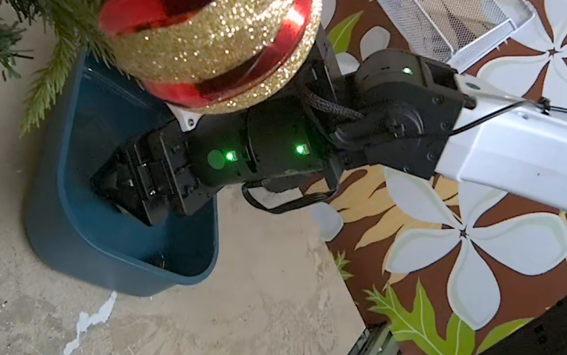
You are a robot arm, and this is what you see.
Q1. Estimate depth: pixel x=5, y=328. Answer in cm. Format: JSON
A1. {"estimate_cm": 34.0}

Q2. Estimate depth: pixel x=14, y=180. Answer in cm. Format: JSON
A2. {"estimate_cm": 38.9}

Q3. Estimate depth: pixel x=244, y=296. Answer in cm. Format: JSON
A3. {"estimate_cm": 56.7}

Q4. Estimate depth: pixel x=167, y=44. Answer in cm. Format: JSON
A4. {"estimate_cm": 14.7}

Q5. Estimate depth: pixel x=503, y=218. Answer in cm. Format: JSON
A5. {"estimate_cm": 73.2}

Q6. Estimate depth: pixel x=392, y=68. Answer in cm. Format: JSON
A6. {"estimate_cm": 30.7}

